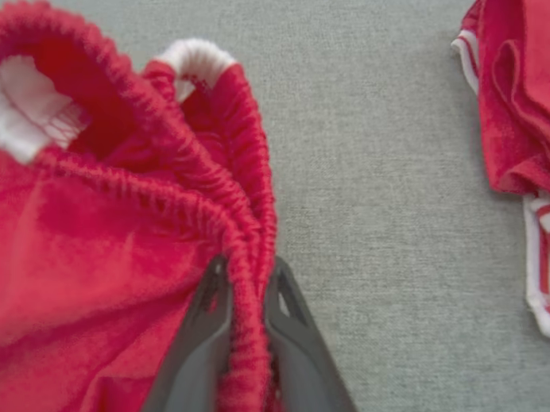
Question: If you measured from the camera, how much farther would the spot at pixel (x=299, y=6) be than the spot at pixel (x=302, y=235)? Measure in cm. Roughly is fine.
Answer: Roughly 9 centimetres.

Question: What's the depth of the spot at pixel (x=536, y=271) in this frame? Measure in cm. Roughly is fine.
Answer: Roughly 15 centimetres.

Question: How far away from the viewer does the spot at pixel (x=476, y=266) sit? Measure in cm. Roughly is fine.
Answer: Roughly 15 centimetres.

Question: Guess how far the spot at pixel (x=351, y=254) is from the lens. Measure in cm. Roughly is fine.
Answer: Roughly 15 centimetres.

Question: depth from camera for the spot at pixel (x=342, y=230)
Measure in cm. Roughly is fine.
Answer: Roughly 16 centimetres.

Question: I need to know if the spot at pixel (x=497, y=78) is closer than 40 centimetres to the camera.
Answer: Yep.

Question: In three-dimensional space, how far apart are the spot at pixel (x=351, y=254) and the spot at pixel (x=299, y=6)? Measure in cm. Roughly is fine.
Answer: Roughly 16 centimetres.

